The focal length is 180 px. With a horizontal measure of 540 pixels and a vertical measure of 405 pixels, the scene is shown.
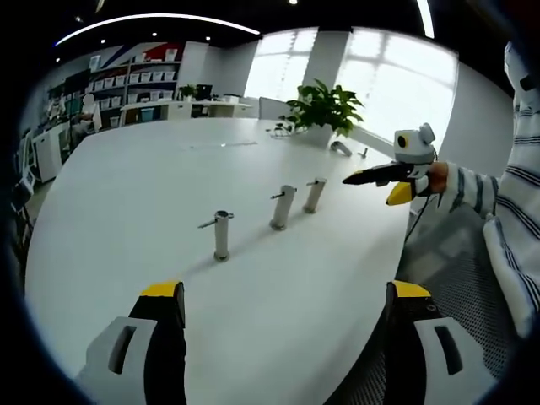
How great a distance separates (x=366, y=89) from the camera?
1887 mm

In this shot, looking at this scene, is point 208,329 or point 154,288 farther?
point 208,329

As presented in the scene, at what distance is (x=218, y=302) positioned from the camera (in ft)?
0.486

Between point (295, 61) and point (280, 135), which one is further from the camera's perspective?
point (295, 61)

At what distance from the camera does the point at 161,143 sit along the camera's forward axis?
1.503ft

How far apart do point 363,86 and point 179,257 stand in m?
2.767

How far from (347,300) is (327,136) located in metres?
0.853

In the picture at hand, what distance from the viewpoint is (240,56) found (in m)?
3.311

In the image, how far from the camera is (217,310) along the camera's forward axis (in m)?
0.141

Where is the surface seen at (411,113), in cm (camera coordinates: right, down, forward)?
(165.6, -119.6, 160.4)

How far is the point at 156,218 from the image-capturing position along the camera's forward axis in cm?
21.2

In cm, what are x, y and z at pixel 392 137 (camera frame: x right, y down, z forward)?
(145.9, -91.9, 189.4)

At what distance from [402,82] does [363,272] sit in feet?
8.563

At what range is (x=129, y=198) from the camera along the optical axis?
222 mm

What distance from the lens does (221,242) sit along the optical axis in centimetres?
17.7

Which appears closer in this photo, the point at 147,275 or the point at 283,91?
the point at 147,275

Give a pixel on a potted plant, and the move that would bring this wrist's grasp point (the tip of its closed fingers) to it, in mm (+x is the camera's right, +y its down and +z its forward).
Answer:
(325, 110), offset (215, -545, 671)

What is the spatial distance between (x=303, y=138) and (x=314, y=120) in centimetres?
15.4
